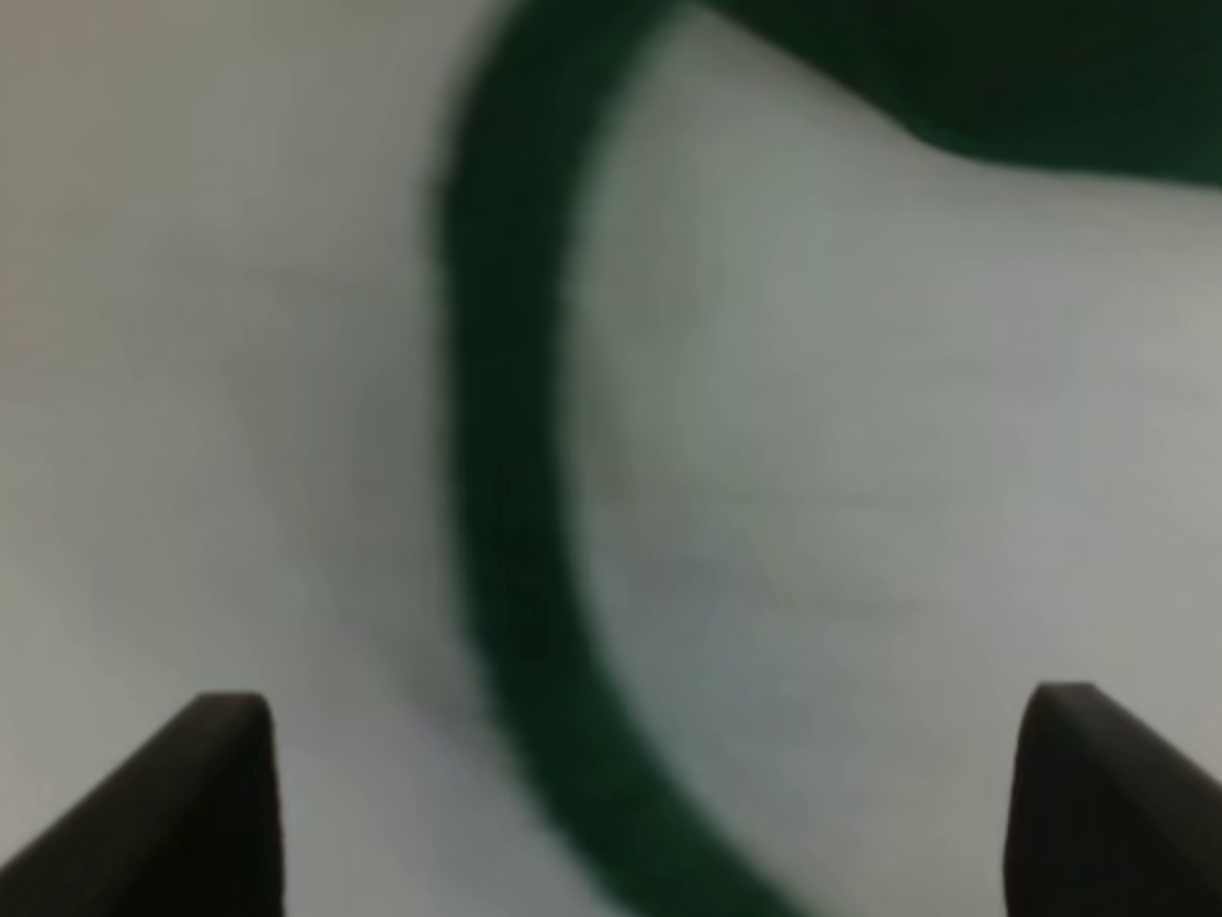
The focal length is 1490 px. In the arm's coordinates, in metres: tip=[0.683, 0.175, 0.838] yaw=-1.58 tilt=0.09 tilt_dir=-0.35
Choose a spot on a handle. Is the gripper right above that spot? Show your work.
Handle: at (520, 453)
Where the gripper would land: (600, 410)
Offset right in the image: about -0.013 m
Offset up in the image: about -0.006 m
Image right, in the arm's axes = (cos(yaw), sin(yaw)) = (cos(-1.58), sin(-1.58)) = (-0.009, -1.000)
Image up, in the arm's axes = (-sin(yaw), cos(yaw)) = (1.000, -0.009)
Move = offset right * image right + offset up * image up = -0.013 * (-0.009, -1.000) + (-0.006) * (1.000, -0.009) = (-0.006, 0.013) m
Goal = tip + move = (0.683, 0.175) + (-0.006, 0.013) = (0.677, 0.188) m
Length of the move = sqrt((-0.006)^2 + 0.013^2) = 0.014 m
Lined up (within 0.02 m)? 0.014 < 0.02, so yes
